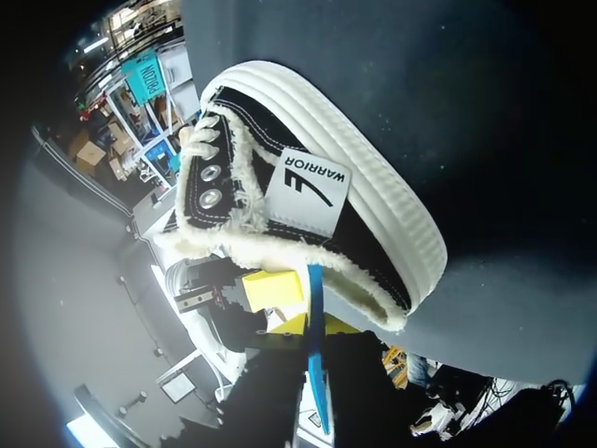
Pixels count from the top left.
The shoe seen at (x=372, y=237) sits 9.3 cm from the camera.
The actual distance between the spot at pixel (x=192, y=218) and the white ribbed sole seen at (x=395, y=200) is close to 10.0 cm.
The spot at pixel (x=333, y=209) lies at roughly 9.3 cm from the camera.
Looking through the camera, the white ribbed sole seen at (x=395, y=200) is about 9.2 cm away.
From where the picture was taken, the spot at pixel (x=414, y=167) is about 8.5 cm away.
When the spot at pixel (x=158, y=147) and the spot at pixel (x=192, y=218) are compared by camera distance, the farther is the spot at pixel (x=158, y=147).
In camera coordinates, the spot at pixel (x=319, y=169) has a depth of 9.3 cm.
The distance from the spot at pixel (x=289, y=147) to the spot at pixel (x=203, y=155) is 5.3 cm.
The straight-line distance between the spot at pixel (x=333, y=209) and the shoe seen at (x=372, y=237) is 2.4 cm.
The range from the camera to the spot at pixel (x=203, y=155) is 9.8 cm.
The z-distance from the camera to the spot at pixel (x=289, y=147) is 9.6 cm.
